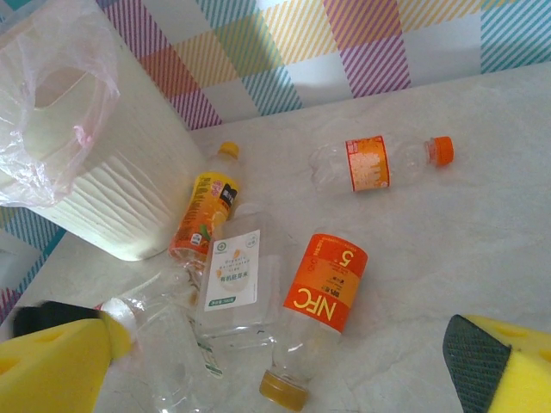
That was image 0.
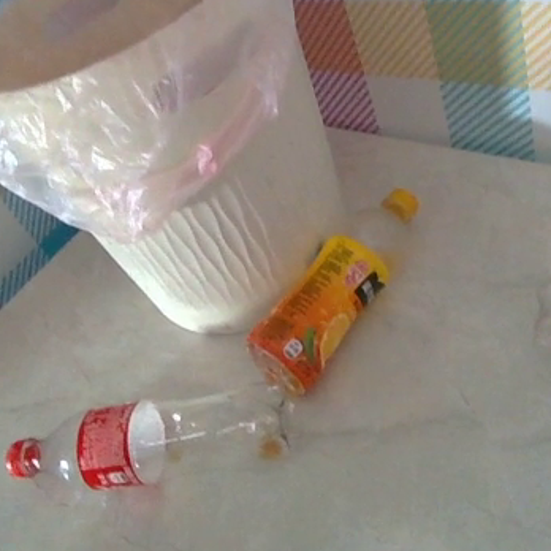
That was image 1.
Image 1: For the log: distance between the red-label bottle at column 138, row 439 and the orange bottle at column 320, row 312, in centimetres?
~16.8 centimeters
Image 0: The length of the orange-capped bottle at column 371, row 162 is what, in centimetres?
~15.2 centimeters
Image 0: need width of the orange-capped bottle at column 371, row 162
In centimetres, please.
~5.7 centimeters
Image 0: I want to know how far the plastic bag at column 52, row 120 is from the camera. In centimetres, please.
~32.3 centimeters
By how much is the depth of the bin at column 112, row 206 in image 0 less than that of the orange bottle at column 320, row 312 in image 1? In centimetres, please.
6.6 centimeters
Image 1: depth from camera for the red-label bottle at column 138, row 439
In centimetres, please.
~46.4 centimeters
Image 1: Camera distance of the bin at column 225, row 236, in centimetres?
~48.7 centimeters
